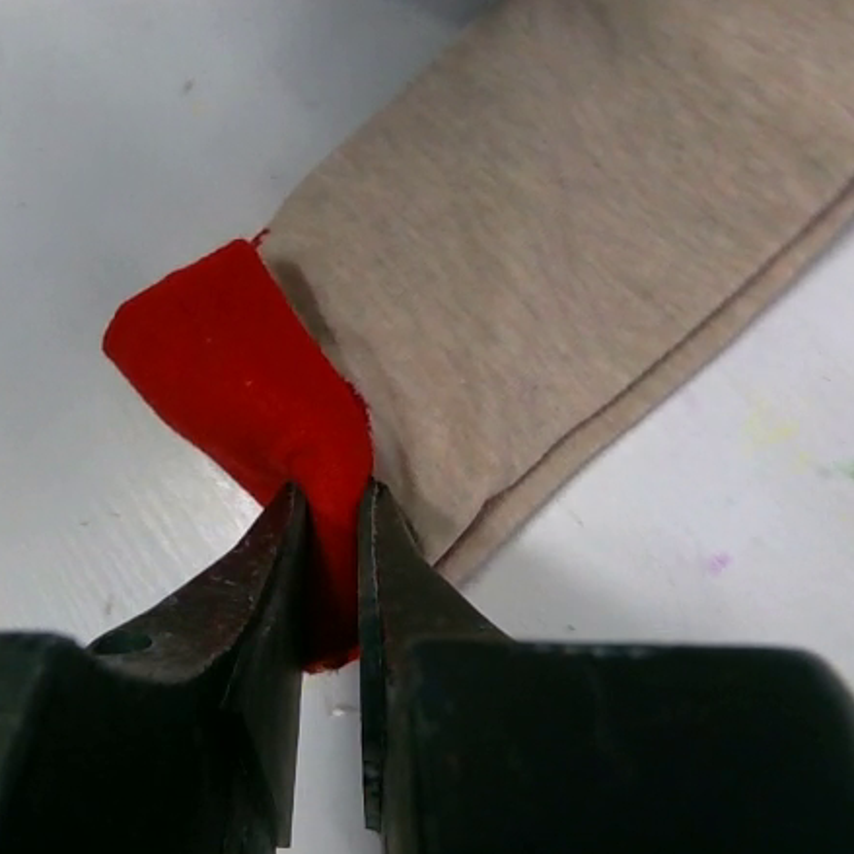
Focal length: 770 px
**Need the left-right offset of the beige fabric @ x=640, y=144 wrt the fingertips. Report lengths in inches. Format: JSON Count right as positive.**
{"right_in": 2.4}

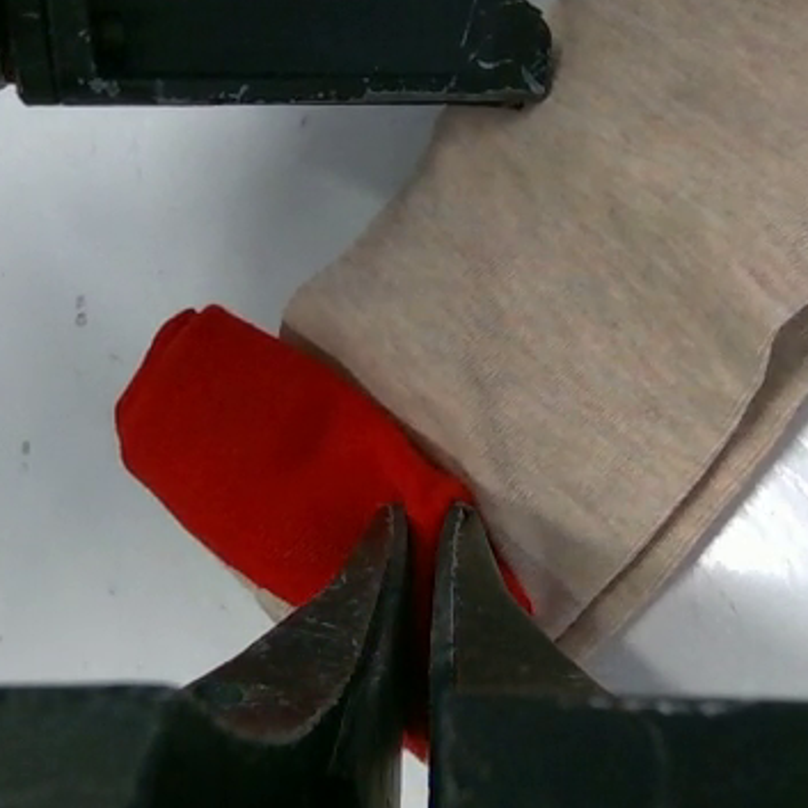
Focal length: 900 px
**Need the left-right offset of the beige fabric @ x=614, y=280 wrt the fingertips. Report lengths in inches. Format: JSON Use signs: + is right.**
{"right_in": 1.2}

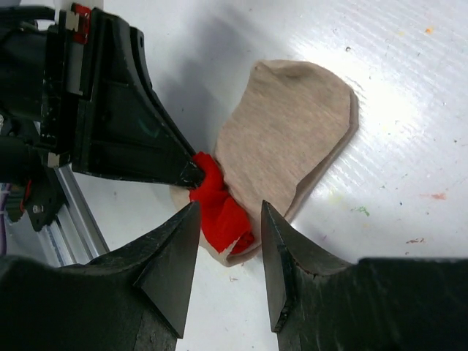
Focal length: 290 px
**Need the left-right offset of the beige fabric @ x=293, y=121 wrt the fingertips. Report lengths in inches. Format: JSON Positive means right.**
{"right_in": 1.6}

